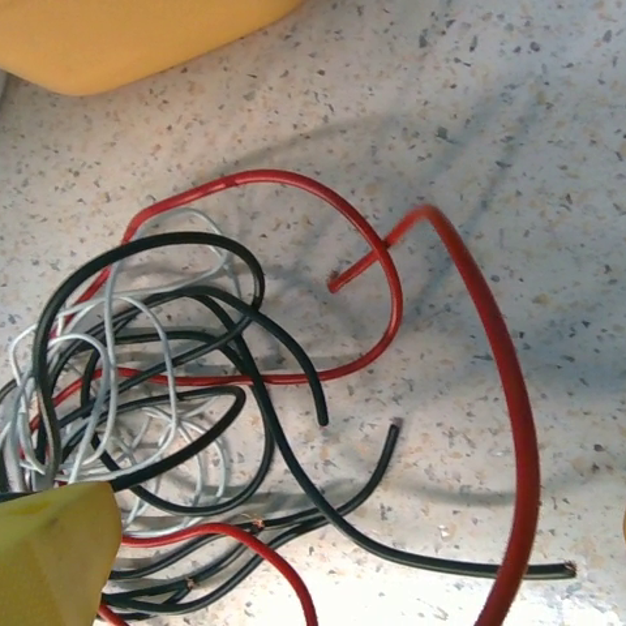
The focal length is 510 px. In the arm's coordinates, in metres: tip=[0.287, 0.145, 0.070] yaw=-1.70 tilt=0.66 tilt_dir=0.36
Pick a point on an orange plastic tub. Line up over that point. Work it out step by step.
Orange plastic tub: at (69, 46)
Going straight down, the gripper lands at: (439, 457)
Error right in the image ~ -0.102 m
Error up in the image ~ 0.126 m
Image right, in the arm's axes = (cos(yaw), sin(yaw)) = (cos(-1.70), sin(-1.70)) = (-0.129, -0.992)
Image up, in the arm's axes = (-sin(yaw), cos(yaw)) = (0.992, -0.129)
Move = error right * image right + error up * image up = -0.102 * (-0.129, -0.992) + 0.126 * (0.992, -0.129) = (0.138, 0.085) m
Goal = tip + move = (0.287, 0.145) + (0.138, 0.085) = (0.425, 0.230) m
Distance to move = sqrt(0.138**2 + 0.085**2) = 0.162 m
Lined up already (within 0.02 m)? 0.162 >= 0.02, so no
